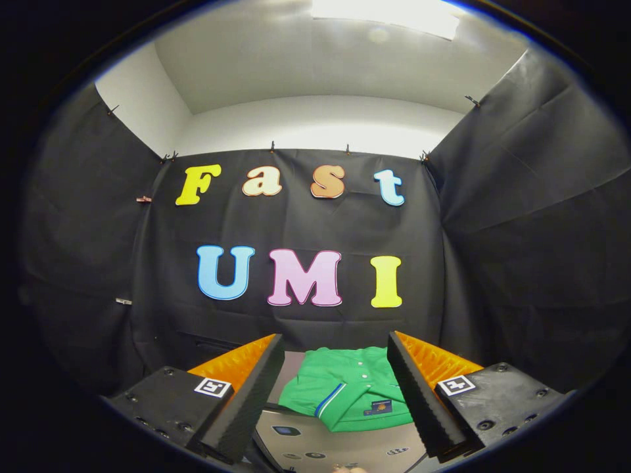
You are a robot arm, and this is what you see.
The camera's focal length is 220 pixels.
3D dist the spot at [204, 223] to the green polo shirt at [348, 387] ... 1.17 metres.
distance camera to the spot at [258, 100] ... 2.03 metres.
